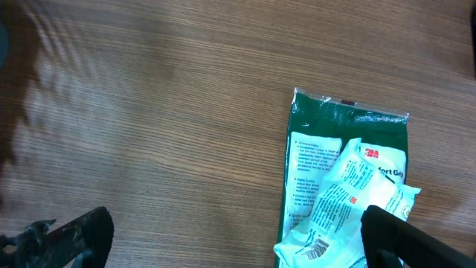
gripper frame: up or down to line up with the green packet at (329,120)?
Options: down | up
down

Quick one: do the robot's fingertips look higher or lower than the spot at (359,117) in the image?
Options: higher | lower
lower

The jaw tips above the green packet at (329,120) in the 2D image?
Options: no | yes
no

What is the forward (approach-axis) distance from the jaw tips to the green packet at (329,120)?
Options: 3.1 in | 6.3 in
6.3 in

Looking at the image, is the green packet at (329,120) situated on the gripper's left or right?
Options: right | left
right

